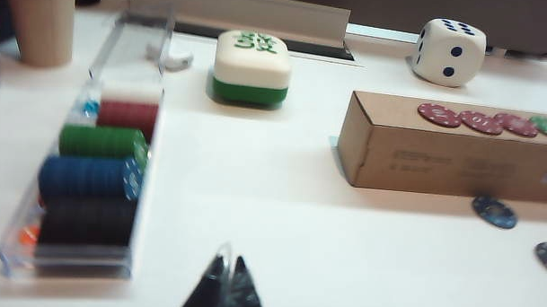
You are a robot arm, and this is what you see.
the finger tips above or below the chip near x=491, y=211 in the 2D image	below
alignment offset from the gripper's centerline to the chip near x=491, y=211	0.212 metres to the right / 0.183 metres down
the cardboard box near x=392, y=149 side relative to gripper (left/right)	right
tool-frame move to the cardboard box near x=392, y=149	0.116 metres to the right / 0.124 metres down / 0.232 metres forward
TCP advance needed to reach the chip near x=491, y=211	0.219 metres
